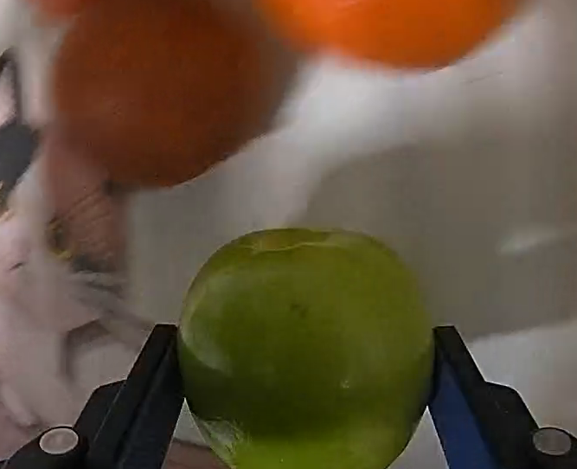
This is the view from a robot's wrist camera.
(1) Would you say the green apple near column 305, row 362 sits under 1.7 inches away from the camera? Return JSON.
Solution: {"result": false}
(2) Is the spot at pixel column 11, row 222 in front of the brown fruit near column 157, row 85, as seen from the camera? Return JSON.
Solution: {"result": false}
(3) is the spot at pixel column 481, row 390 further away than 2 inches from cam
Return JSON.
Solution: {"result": true}
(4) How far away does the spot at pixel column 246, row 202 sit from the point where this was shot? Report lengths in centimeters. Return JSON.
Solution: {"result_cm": 16.1}
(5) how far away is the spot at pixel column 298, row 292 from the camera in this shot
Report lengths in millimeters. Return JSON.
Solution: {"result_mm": 96}
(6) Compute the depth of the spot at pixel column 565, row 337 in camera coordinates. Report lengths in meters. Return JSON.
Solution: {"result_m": 0.131}
